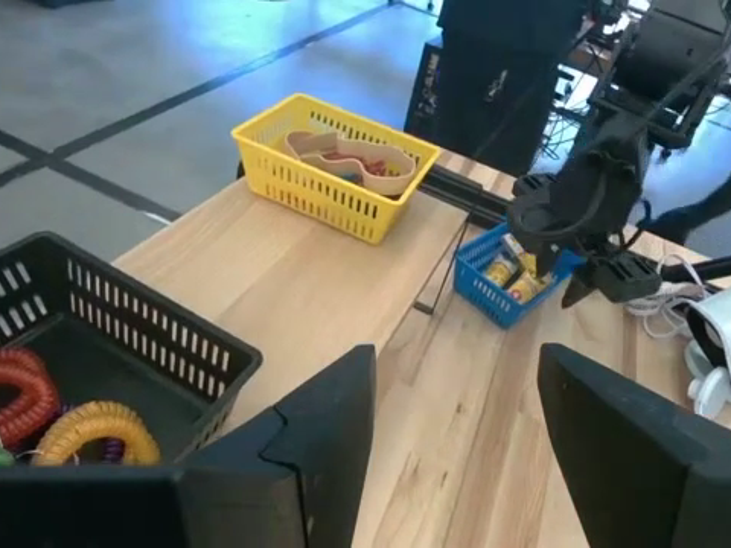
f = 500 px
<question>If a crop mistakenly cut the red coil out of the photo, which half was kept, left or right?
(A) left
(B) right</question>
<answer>B</answer>
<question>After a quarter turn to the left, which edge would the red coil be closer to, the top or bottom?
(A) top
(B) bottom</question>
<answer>B</answer>
